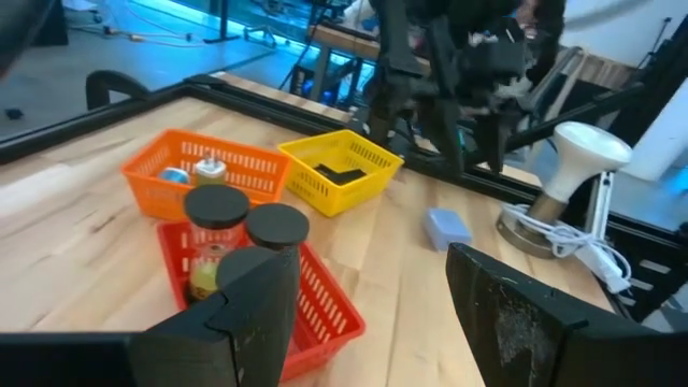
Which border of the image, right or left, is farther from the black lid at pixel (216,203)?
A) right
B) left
A
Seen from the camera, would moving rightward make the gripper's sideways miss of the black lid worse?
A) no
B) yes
B
